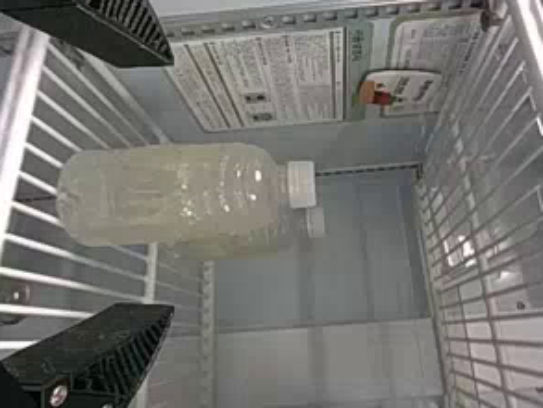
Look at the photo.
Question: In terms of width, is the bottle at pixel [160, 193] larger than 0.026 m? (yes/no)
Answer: Yes.

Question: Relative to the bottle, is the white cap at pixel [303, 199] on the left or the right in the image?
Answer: Right.

